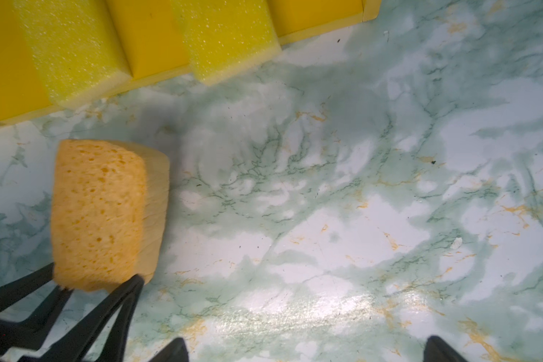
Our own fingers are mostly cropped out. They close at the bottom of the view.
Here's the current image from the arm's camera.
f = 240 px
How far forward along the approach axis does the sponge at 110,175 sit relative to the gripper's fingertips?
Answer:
4.3 inches
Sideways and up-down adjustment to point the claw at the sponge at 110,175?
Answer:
5.6 inches left and 1.2 inches up
